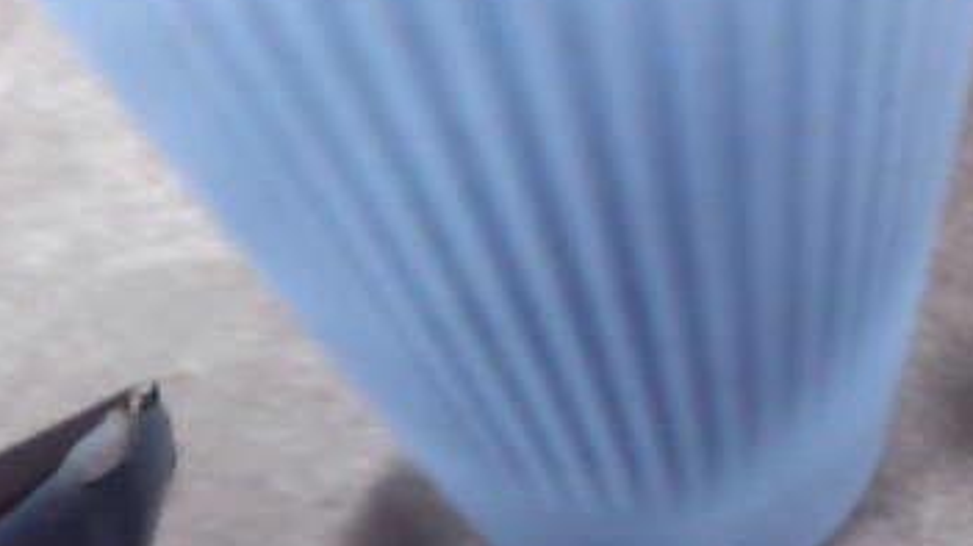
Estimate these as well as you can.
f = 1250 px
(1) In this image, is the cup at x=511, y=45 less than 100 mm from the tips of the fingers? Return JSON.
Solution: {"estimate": true}
